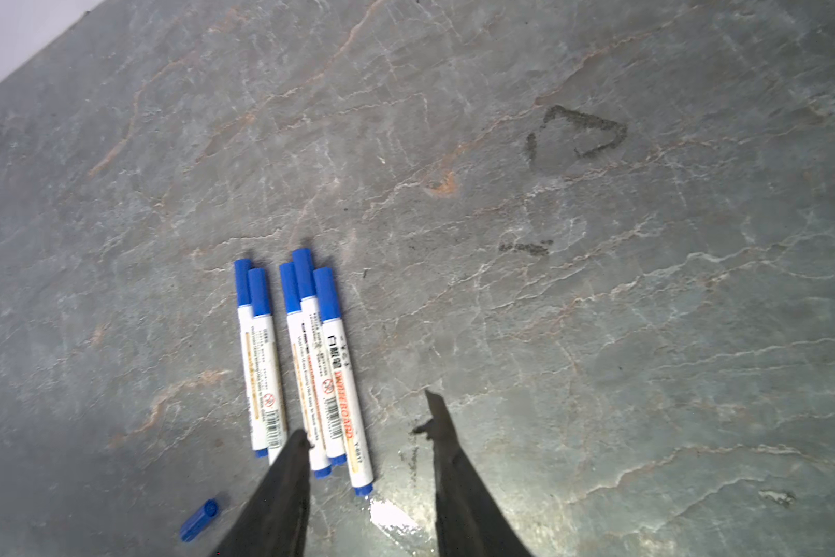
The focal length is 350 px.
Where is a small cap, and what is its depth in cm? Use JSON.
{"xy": [256, 275], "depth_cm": 26.7}
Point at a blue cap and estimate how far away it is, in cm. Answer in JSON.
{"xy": [300, 255], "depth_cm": 25.2}
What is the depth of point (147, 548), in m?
0.308
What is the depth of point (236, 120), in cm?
30.3
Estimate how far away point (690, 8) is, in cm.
17.7
